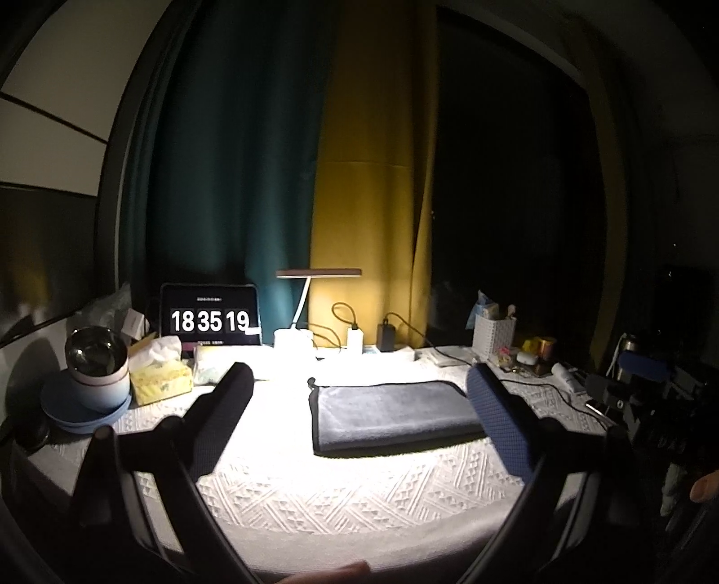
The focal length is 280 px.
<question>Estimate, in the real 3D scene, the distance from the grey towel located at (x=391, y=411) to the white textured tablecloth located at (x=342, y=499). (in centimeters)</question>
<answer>21.0</answer>
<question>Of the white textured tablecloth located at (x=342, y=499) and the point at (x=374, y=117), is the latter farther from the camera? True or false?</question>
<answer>true</answer>
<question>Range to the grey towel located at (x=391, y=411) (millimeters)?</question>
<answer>448</answer>
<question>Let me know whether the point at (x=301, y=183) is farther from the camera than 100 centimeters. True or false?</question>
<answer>false</answer>
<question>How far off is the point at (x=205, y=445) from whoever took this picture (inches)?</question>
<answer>2.5</answer>
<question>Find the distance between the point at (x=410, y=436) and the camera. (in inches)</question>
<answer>14.5</answer>
